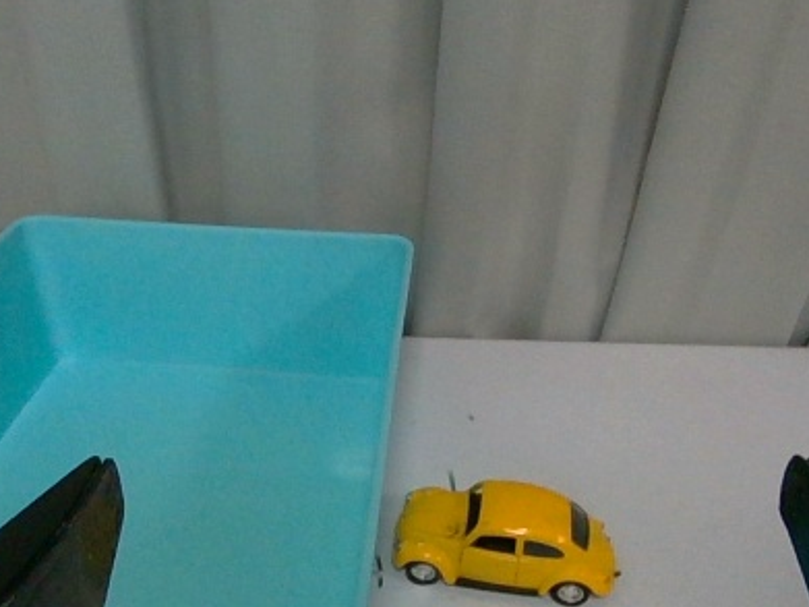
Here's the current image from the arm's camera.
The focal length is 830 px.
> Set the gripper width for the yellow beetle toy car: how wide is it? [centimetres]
5.0 cm
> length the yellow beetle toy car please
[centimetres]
10.1 cm
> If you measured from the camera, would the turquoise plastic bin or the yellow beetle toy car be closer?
the yellow beetle toy car
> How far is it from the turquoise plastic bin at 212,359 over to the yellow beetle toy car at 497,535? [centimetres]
23.4 cm
